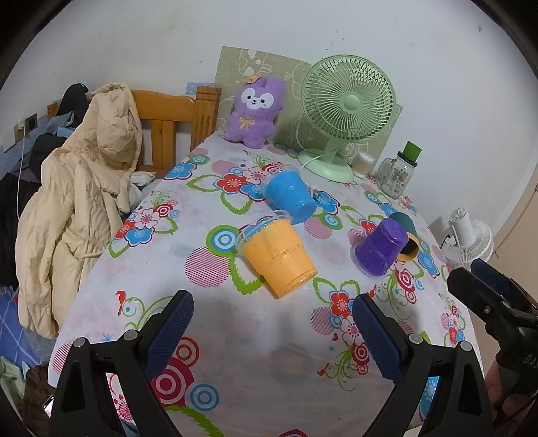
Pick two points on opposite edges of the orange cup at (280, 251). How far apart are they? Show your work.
Physical span ≈ 6.0 cm
Edge pixels: (254, 268), (300, 240)
Span in pixels = √((300 - 254)² + (268 - 240)²) = 54 px
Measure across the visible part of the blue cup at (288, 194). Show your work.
Physical span ≈ 5.9 cm
Edge pixels: (274, 206), (304, 183)
Span in pixels = √((304 - 274)² + (206 - 183)²) = 38 px
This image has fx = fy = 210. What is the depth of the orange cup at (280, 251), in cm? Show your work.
Depth = focal length × physical span / span in pixels = 210 × 6.0 / 54 = 23.3 cm
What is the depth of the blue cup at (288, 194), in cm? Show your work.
Depth = focal length × physical span / span in pixels = 210 × 5.9 / 38 = 32.6 cm
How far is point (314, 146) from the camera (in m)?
0.629
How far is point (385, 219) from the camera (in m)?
0.279
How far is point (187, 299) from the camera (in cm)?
10.3
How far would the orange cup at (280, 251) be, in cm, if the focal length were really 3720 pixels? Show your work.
Depth = focal length × physical span / span in pixels = 3720 × 6.0 / 54 = 413.3 cm
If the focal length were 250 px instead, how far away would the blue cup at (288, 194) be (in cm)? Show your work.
Depth = focal length × physical span / span in pixels = 250 × 5.9 / 38 = 38.8 cm
